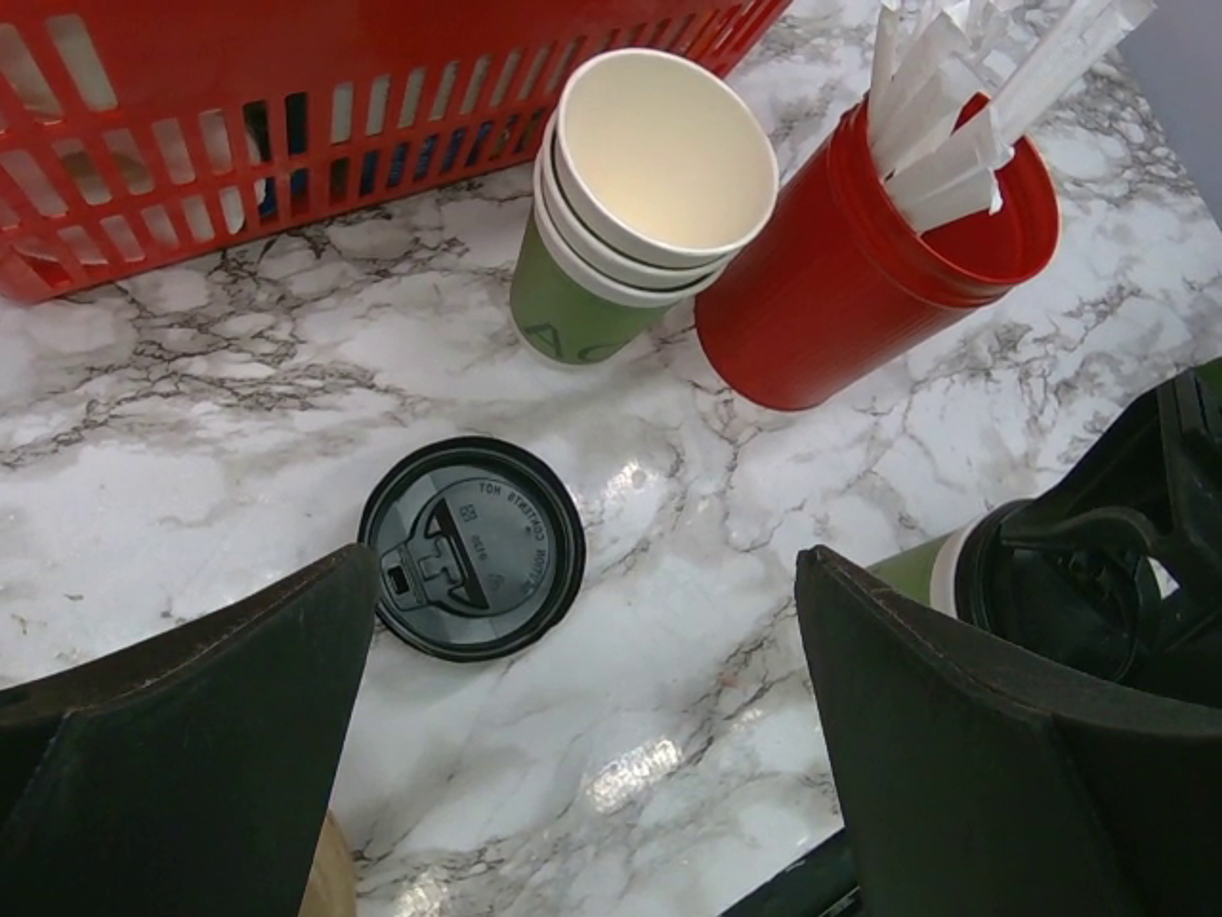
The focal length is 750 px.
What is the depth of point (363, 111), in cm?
29.4
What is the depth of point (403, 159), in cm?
34.5
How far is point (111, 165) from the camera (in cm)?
25.4
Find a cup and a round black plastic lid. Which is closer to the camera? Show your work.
Cup: at (663, 157), depth ≈ 28.1 cm
Round black plastic lid: at (472, 526), depth ≈ 31.7 cm
Compare the depths: 28.1 < 31.7
Answer: cup
